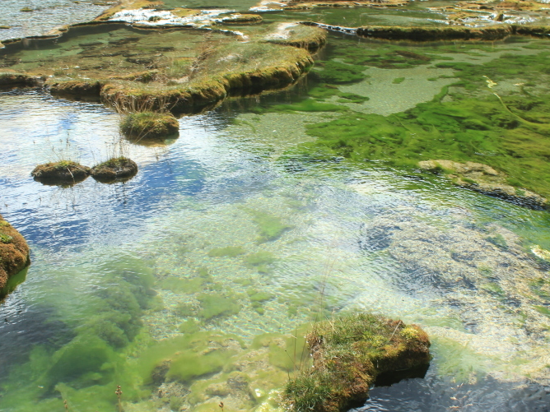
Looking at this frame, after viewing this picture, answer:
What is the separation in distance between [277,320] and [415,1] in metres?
32.1

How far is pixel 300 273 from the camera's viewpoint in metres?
7.07

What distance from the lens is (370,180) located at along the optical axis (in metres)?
9.65

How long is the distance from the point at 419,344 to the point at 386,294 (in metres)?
1.17

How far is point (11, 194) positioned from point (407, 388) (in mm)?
7647

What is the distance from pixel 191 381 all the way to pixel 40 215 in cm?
471

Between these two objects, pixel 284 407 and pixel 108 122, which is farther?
pixel 108 122

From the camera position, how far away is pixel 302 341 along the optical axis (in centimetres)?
585

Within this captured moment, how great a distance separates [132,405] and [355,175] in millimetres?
6233

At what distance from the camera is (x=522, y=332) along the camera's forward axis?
19.2ft

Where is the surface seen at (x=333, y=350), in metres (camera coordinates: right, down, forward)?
(0.63, 1.56, 5.43)

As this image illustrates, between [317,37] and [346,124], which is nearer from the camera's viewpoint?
[346,124]

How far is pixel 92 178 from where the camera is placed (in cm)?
984

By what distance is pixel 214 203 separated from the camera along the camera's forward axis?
8955 mm

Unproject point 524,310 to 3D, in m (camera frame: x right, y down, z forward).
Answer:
(3.09, 1.30, 6.23)

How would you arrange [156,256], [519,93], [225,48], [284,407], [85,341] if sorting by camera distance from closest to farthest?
[284,407] < [85,341] < [156,256] < [519,93] < [225,48]

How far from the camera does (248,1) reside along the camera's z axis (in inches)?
1282

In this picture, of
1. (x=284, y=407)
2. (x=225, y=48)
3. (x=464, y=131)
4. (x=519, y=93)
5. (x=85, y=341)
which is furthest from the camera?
(x=225, y=48)

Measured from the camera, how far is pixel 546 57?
18662mm

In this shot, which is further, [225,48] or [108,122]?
[225,48]

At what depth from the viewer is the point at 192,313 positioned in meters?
6.38

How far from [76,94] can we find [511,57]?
15347mm

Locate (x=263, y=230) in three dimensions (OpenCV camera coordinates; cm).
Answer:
(-19, 40, 813)
